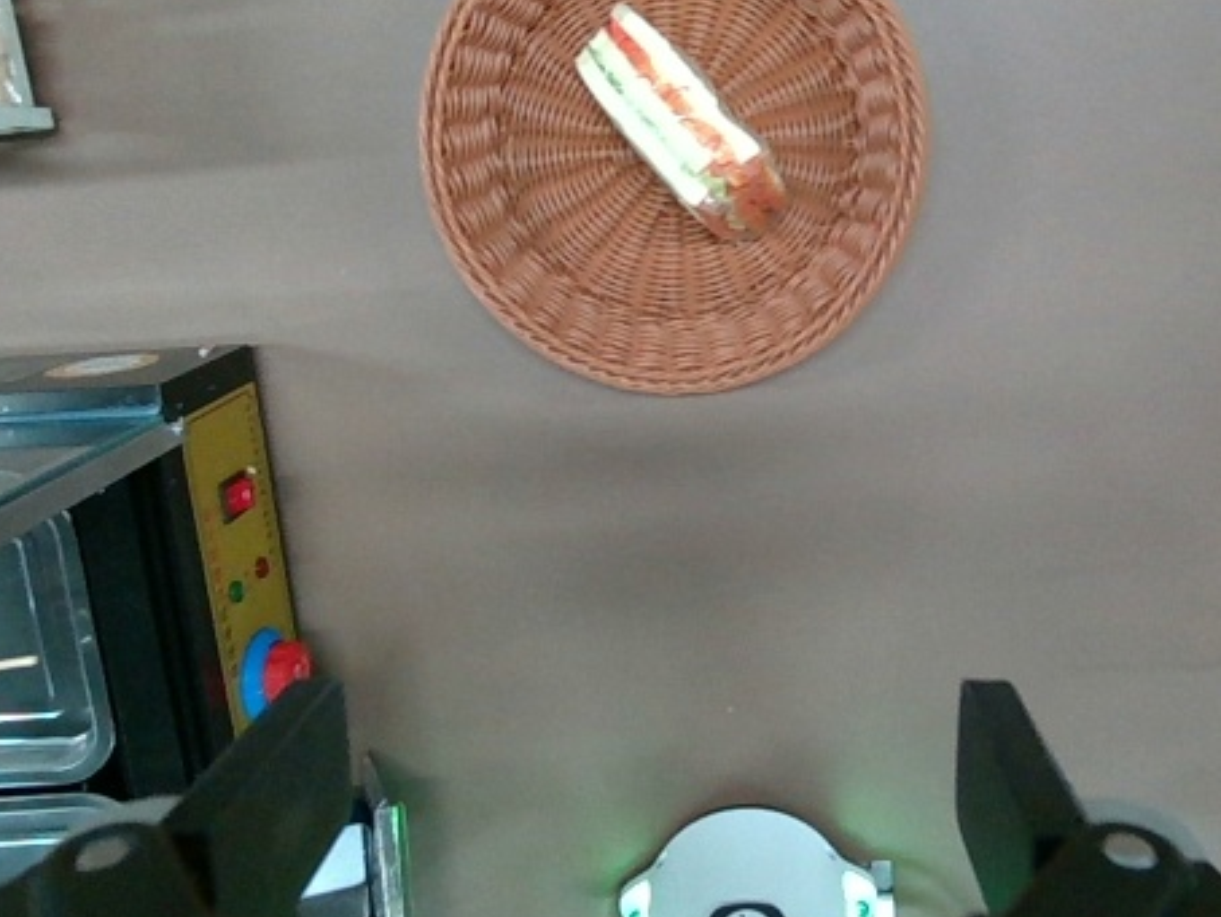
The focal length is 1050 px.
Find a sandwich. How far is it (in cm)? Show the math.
Location: (679, 119)
Edge pixels: (597, 32), (767, 226)
Size in pixels = sqrt((767 - 597)^2 + (226 - 32)^2) = 258 px
Actual size ≈ 14.7 cm
Depth = focal length * actual size / size in pixels = 1050 * 14.7 / 258 = 59.8 cm
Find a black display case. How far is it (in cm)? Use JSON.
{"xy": [57, 568], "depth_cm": 59.8}
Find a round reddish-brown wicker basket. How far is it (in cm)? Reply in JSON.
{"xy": [544, 243], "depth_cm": 65.4}
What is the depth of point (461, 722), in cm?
74.1
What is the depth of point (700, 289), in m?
0.661
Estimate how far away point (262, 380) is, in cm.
68.6
